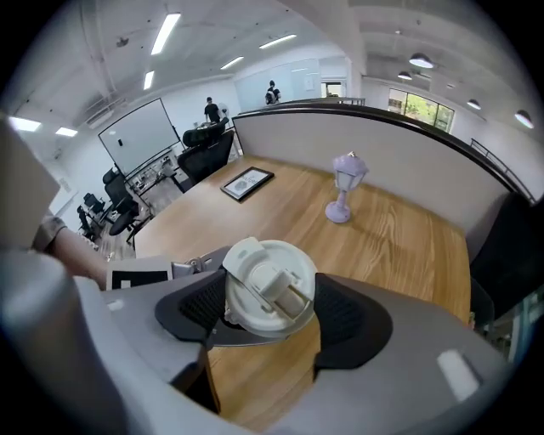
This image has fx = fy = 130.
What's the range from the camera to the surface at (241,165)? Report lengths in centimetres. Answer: ~70.2 centimeters
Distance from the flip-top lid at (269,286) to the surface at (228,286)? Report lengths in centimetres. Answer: ~3.9 centimeters
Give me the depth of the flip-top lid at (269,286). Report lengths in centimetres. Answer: ~8.4 centimeters
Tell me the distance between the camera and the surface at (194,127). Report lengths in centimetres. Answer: ~374.3 centimeters
